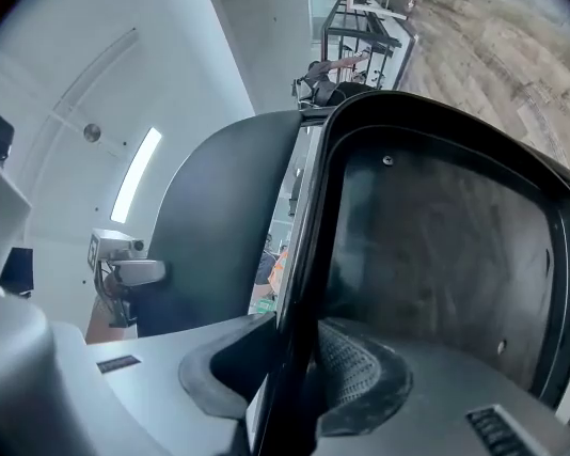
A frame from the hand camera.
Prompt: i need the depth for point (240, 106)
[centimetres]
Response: It's about 245.4 centimetres away.

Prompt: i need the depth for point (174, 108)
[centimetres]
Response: It's about 222.4 centimetres away.

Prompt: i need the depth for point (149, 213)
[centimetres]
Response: It's about 254.0 centimetres away.

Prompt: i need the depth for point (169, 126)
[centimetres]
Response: It's about 232.8 centimetres away.

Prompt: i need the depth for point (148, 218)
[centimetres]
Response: It's about 253.2 centimetres away.

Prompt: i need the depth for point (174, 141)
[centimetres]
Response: It's about 256.1 centimetres away.

